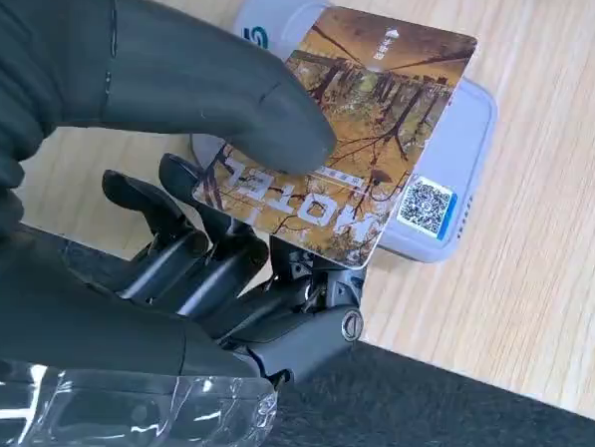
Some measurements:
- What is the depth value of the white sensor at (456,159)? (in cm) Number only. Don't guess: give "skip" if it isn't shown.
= 19.0
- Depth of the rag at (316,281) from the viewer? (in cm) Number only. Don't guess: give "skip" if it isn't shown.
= skip
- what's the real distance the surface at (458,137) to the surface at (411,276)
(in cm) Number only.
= 7.4
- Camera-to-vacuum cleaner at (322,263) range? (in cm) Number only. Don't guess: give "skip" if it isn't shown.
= skip
